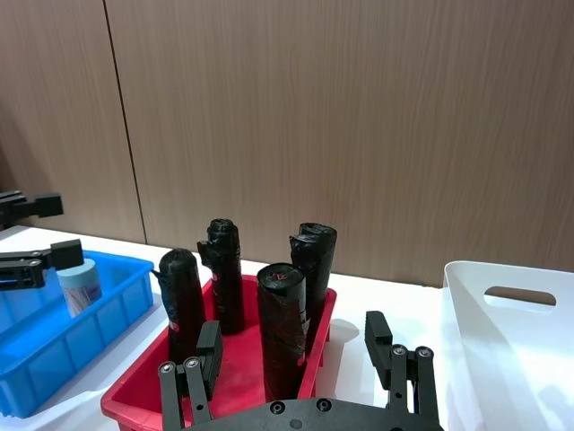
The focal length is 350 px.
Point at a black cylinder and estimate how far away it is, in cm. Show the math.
Pixel: (280, 280)
Edge pixels: (261, 332), (306, 330)
Apparent size = sqrt((306 - 261)**2 + (332 - 330)**2) = 45 px
Real size ~ 4.2 cm
Distance from the camera = focal length * real size / apparent size = 350 * 4.2 / 45 = 32.7 cm
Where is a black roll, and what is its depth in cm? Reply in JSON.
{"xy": [220, 251], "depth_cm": 44.0}
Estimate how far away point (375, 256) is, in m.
0.61
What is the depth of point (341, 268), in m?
0.65
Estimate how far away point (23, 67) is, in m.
0.69
